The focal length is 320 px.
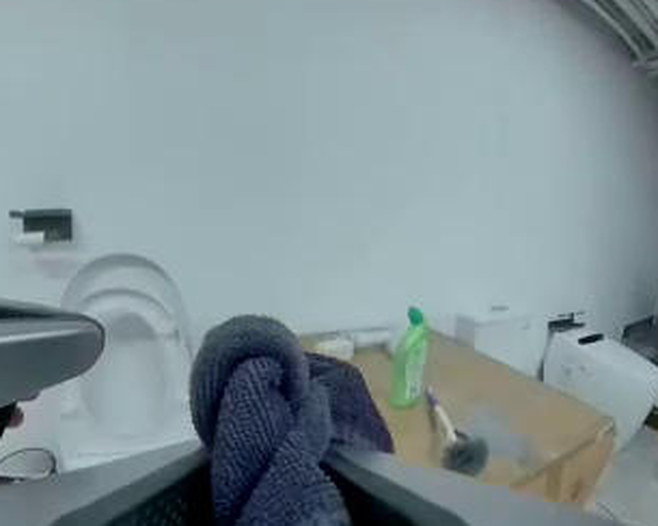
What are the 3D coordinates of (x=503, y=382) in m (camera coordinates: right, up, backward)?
(0.479, -0.313, -0.818)

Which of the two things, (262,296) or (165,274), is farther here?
(262,296)

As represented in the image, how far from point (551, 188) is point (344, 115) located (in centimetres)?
119.6

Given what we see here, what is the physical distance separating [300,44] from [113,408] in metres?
1.246

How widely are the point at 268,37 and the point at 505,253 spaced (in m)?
1.316

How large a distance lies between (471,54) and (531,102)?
0.429 m

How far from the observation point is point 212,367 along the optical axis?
0.089 m

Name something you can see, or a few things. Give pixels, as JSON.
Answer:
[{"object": "cloth", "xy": [270, 468]}, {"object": "toilet brush", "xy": [454, 434]}]

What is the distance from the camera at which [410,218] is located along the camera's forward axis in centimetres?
122.9

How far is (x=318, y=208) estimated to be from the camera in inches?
42.58

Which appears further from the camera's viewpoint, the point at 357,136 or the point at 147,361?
the point at 357,136

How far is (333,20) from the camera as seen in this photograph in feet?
3.366

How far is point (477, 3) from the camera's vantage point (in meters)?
1.273

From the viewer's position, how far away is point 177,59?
2.771 feet

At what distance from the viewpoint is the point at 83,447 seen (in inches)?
23.48

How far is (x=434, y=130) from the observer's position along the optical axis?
1.231 m

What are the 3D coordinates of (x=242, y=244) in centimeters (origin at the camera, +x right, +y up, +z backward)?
(-26.9, 5.9, -99.7)

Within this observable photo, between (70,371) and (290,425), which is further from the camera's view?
(70,371)
